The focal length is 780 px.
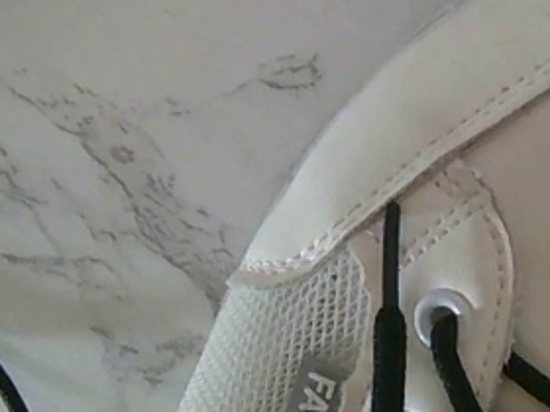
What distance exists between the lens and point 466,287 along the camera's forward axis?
4.51 inches

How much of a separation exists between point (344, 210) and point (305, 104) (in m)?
0.048

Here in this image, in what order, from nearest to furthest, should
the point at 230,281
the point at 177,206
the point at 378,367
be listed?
1. the point at 378,367
2. the point at 230,281
3. the point at 177,206

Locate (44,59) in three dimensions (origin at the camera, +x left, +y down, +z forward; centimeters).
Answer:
(5.3, -3.4, 18.1)

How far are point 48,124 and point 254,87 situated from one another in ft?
0.167

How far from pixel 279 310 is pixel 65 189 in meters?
0.076

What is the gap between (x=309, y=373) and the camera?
126 mm

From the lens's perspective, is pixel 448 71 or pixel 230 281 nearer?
pixel 448 71

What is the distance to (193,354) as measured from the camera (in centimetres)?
18.6

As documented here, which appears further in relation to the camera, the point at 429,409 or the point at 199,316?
the point at 199,316

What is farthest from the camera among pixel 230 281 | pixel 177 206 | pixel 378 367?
pixel 177 206

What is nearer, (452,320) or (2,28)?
(452,320)

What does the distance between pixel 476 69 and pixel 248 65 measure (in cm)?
6.3

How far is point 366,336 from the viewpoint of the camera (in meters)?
0.122

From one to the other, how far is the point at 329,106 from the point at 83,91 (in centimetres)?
5.7

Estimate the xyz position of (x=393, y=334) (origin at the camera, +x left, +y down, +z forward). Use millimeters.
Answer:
(-18, 19, 115)

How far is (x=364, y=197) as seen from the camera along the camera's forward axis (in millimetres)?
124

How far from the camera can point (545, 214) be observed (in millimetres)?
113

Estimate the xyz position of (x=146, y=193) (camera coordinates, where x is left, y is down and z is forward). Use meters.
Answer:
(0.029, -0.003, 0.181)

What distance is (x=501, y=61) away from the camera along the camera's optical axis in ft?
0.386

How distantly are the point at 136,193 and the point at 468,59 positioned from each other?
0.295ft

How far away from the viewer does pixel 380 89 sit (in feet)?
0.431

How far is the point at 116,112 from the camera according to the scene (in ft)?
0.587
